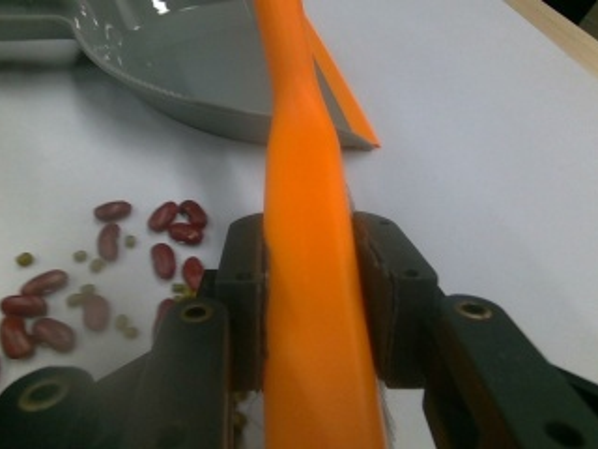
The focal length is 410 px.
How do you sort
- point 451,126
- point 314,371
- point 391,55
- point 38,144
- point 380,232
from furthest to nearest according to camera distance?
point 391,55 > point 451,126 > point 38,144 > point 380,232 > point 314,371

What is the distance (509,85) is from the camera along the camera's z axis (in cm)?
28.4

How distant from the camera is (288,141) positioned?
0.11 meters

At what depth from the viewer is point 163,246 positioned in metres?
0.16

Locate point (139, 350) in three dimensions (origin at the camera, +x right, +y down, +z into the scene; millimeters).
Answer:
(-54, 43, 135)

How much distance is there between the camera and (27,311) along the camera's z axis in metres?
0.13

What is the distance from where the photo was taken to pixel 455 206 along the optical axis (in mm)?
202

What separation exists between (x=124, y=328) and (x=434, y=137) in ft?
0.62

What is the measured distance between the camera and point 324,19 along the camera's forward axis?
306mm

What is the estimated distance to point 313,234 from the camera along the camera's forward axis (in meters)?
0.09

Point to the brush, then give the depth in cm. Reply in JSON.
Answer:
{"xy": [301, 216], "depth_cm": 9.3}

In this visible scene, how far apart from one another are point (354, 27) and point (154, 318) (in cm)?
26.1

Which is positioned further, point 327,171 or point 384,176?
point 384,176

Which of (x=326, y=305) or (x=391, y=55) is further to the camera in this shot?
(x=391, y=55)

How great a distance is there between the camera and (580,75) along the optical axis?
305 mm

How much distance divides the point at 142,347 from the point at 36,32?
0.564ft

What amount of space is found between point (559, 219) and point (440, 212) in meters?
0.06

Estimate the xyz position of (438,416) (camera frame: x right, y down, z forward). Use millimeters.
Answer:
(23, 32, 70)
